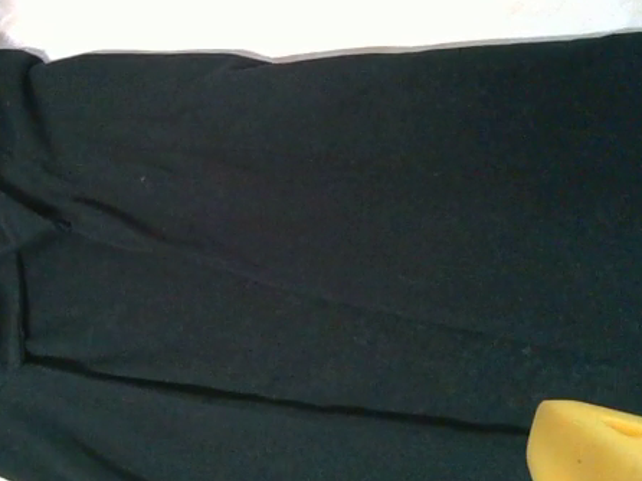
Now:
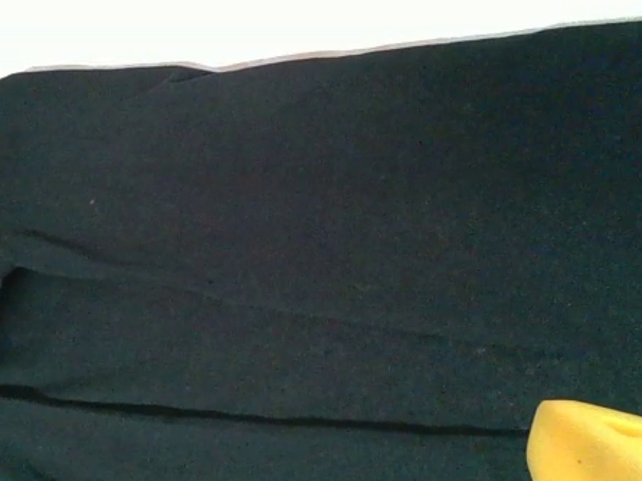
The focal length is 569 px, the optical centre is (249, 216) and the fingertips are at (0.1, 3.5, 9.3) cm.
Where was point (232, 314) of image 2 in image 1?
[276, 300]
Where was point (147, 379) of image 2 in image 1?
[189, 358]
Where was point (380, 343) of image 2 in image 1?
[424, 337]
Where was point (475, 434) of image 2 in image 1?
[513, 432]
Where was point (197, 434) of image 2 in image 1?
[236, 415]
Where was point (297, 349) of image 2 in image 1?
[340, 337]
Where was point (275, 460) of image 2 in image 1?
[311, 445]
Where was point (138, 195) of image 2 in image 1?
[191, 176]
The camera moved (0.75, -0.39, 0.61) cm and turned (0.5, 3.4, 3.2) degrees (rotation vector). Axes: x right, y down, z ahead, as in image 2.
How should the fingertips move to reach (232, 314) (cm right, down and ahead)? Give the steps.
In image 1: (276, 300)
Lens distortion: small
With the camera's turn undone = (276, 300) rotated by (-0.5, -3.4, -3.2) degrees = (247, 304)
Parallax in x = 247 - 232 = 15 px
Pixels from centre = 247 - 249 = -2 px
Depth = (focal length * move right - pixels from centre * move ahead) / parallax = (569 * 0.75 - (-2) * 0.61) / 15 = (426.75 - (-1.22)) / 15 = 427.97 / 15 = 28.5 cm
Right of the camera = (x - centre x) * depth / focal length = (232 - 249) * 28.5 / 569 = -0.9 cm
Down from the camera = (y - centre y) * depth / focal length = (314 - 216) * 28.5 / 569 = 4.9 cm
Offset = (right, down, depth) - fingertips = (-0.9, 4.9, 28.5) - (0.1, 3.5, 9.3) = (-1.0, 1.4, 19.2) cm
Is that point where the fingertips would close? no
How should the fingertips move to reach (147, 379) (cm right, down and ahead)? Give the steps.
In image 1: (189, 358)
Lens distortion: small
With the camera's turn undone = (189, 358) rotated by (-0.5, -3.4, -3.2) degrees = (163, 369)
Parallax in x = 163 - 147 = 16 px
Pixels from centre = 163 - 249 = -86 px
Depth = (focal length * move right - pixels from centre * move ahead) / parallax = (569 * 0.75 - (-86) * 0.61) / 16 = (426.75 - (-52.46)) / 16 = 479.21 / 16 = 30.0 cm
Right of the camera = (x - centre x) * depth / focal length = (147 - 249) * 30.0 / 569 = -5.4 cm
Down from the camera = (y - centre y) * depth / focal length = (379 - 216) * 30.0 / 569 = 8.6 cm
Offset = (right, down, depth) - fingertips = (-5.4, 8.6, 30.0) - (0.1, 3.5, 9.3) = (-5.5, 5.1, 20.7) cm
Is that point where the fingertips would close? no
